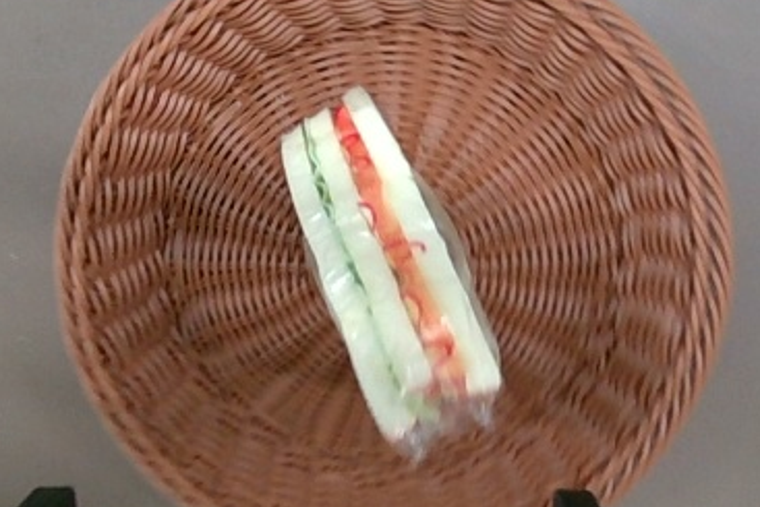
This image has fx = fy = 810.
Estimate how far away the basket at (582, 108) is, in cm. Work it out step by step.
Actual span ≈ 29.1 cm
Opposite edges: (118, 436), (665, 62)
Apparent span = sqrt((665 - 118)^2 + (436 - 62)^2) = 663 px
Depth = focal length * actual span / apparent span = 810 * 29.1 / 663 = 35.6 cm
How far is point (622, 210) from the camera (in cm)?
38.1
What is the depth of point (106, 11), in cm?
38.0
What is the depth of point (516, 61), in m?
0.371
